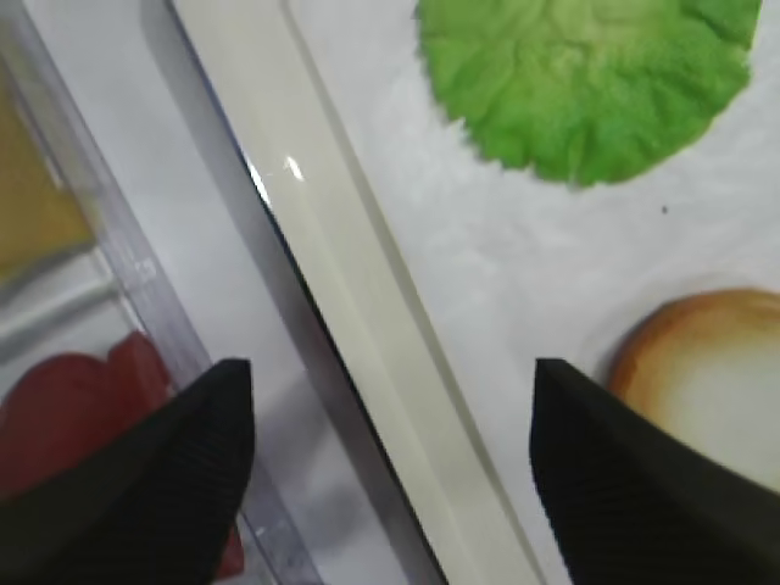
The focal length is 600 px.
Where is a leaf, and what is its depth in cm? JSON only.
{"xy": [585, 72], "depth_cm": 20.9}
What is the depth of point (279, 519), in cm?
24.6
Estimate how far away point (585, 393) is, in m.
0.100
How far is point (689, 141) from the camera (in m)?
0.213
